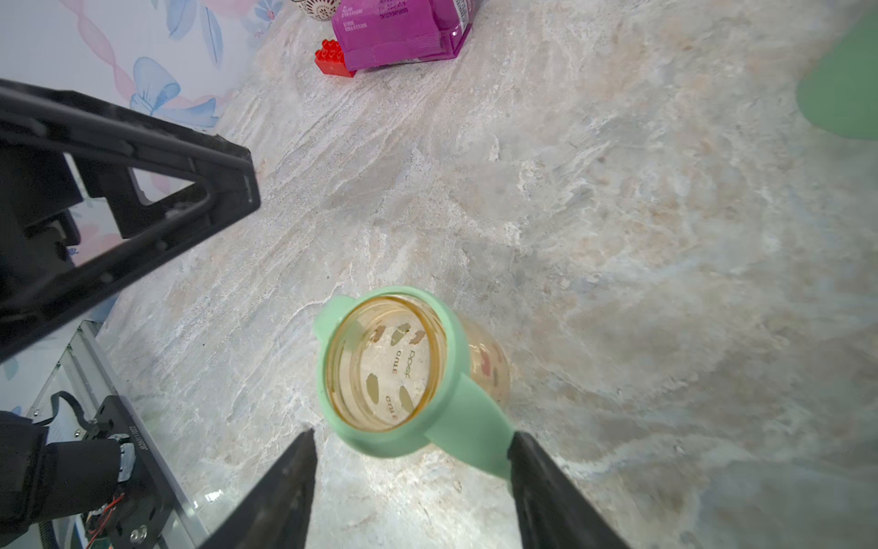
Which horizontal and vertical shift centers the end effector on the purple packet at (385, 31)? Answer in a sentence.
Move 3.7 centimetres to the left and 15.4 centimetres up to align with the purple packet at (385, 31).
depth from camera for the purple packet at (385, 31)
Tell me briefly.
Approximately 30.8 centimetres.
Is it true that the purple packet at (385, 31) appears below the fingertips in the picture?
No.
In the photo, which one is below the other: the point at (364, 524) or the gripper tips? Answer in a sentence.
In the photo, the point at (364, 524) is below the gripper tips.
